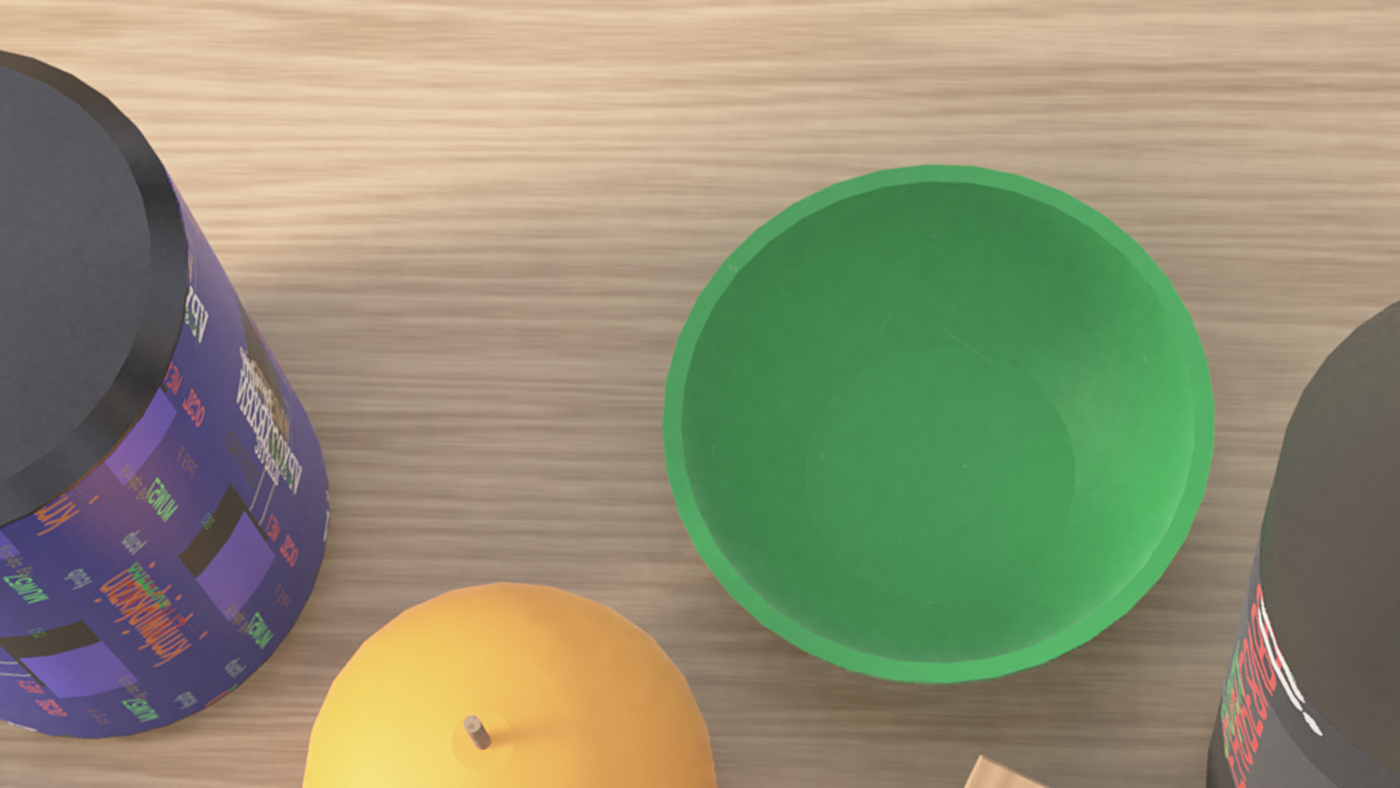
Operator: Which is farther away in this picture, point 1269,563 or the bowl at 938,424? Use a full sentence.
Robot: Of the pair point 1269,563 and the bowl at 938,424, the one farther out is the bowl at 938,424.
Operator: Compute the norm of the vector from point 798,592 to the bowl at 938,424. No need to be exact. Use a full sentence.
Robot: Measured in 3D, the distance from point 798,592 to the bowl at 938,424 is 39 millimetres.
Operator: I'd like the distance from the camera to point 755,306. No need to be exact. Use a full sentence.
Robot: Point 755,306 is at a depth of 530 millimetres.
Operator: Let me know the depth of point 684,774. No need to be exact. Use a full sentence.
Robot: The depth of point 684,774 is 482 millimetres.
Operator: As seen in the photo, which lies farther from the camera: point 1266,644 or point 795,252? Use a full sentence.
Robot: Between point 1266,644 and point 795,252, the one lying at greater depth is point 795,252.
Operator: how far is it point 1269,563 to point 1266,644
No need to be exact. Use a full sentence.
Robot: A straight line from point 1269,563 to point 1266,644 would be 19 millimetres long.
